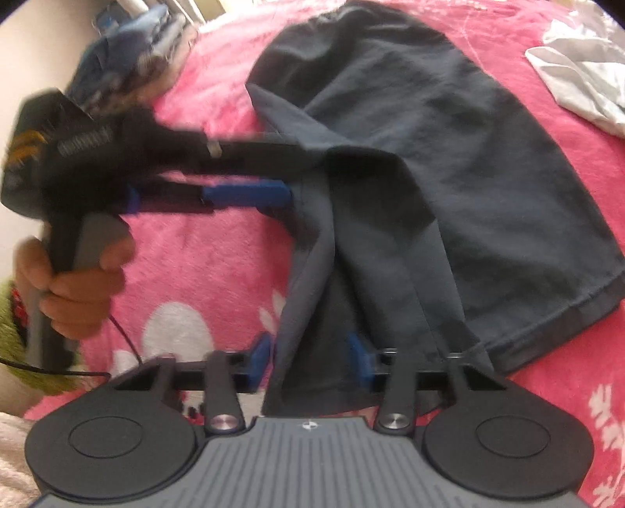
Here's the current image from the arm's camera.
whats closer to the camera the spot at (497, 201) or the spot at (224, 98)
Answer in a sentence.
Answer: Of the spot at (497, 201) and the spot at (224, 98), the lower depth value goes to the spot at (497, 201).
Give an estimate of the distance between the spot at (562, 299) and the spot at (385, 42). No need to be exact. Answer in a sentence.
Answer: The actual distance between the spot at (562, 299) and the spot at (385, 42) is close to 33 cm.
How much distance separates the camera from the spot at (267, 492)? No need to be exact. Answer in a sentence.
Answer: The camera depth at the spot at (267, 492) is 4 cm.
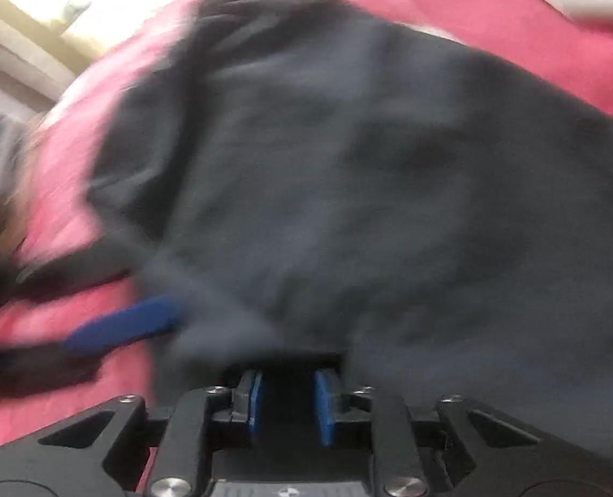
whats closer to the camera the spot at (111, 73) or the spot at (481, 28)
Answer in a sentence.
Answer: Of the spot at (111, 73) and the spot at (481, 28), the lower depth value goes to the spot at (481, 28).
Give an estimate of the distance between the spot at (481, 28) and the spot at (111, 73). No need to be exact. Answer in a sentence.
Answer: The actual distance between the spot at (481, 28) and the spot at (111, 73) is close to 49 cm.
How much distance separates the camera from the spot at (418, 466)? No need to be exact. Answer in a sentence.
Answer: The camera depth at the spot at (418, 466) is 6 cm.
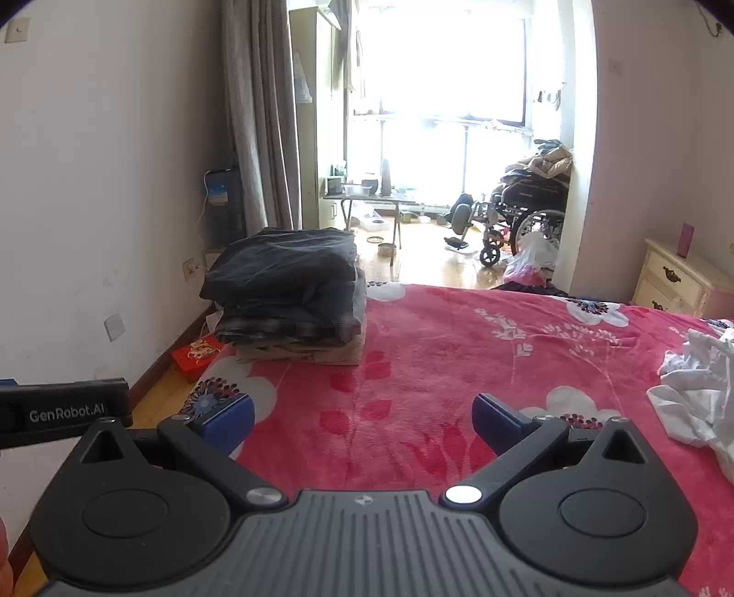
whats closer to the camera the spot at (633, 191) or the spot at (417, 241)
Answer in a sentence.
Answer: Of the spot at (633, 191) and the spot at (417, 241), the lower depth value goes to the spot at (633, 191).
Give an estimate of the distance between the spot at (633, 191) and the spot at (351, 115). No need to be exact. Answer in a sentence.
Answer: The actual distance between the spot at (633, 191) and the spot at (351, 115) is close to 208 cm.
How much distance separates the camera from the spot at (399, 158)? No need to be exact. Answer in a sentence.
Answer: The camera depth at the spot at (399, 158) is 314 cm.
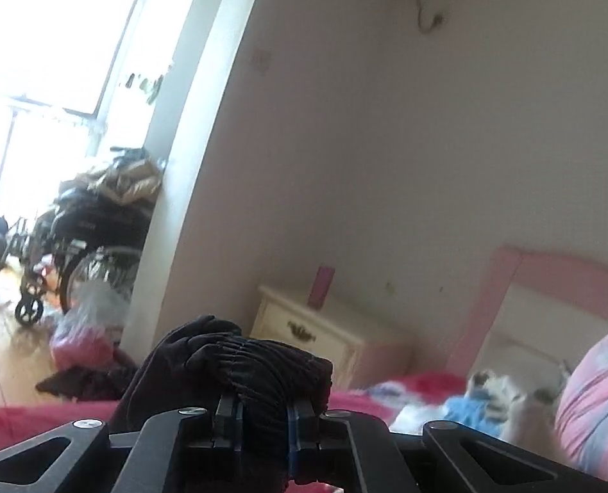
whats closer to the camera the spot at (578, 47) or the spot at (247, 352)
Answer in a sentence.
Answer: Of the spot at (578, 47) and the spot at (247, 352), the lower depth value goes to the spot at (247, 352).
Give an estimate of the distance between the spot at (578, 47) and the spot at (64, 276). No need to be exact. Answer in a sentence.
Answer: The actual distance between the spot at (578, 47) and the spot at (64, 276) is close to 241 cm.
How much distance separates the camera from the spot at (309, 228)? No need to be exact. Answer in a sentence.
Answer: The camera depth at the spot at (309, 228) is 223 cm.
